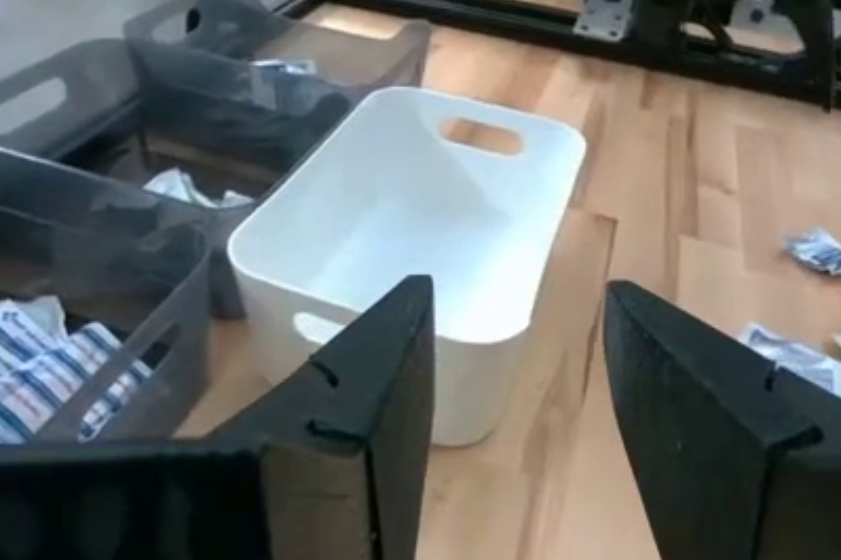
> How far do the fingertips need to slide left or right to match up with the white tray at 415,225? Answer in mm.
44 millimeters left
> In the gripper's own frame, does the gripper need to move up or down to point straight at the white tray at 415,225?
down
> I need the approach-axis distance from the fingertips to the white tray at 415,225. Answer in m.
0.318 meters
